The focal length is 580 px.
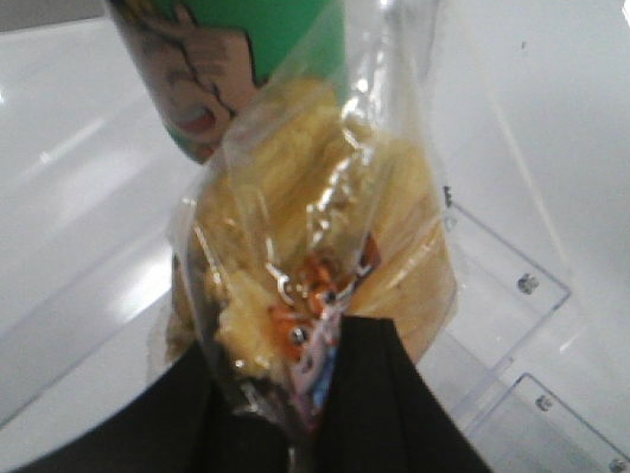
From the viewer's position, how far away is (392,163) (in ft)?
0.411

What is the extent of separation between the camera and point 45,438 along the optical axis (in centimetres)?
35.8

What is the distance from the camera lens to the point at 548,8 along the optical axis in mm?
507

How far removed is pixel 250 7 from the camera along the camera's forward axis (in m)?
0.131

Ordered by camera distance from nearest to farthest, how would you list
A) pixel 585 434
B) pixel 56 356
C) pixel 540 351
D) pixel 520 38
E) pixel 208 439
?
pixel 208 439 < pixel 585 434 < pixel 540 351 < pixel 56 356 < pixel 520 38

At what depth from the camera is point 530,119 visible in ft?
1.477

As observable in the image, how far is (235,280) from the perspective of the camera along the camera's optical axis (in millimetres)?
99

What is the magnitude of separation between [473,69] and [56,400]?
39.6 cm

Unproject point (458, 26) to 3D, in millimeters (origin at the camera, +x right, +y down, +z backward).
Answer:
(123, -181, -502)

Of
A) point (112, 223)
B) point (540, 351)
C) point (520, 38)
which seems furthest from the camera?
point (520, 38)

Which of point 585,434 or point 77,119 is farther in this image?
point 77,119

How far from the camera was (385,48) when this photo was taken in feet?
0.466

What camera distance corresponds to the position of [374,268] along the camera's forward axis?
0.404ft

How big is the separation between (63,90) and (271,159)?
0.467 metres

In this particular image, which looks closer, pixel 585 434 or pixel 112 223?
pixel 585 434

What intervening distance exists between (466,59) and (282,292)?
43.7cm

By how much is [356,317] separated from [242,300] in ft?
0.094

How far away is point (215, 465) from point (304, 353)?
0.023 meters

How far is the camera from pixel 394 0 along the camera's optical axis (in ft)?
0.478

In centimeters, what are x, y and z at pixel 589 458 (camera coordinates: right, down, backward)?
(14.9, 12.1, -32.5)

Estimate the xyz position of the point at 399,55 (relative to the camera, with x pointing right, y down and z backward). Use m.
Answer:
(0.021, -0.045, -0.143)

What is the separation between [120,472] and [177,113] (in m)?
0.120

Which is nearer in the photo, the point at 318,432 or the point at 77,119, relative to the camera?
the point at 318,432
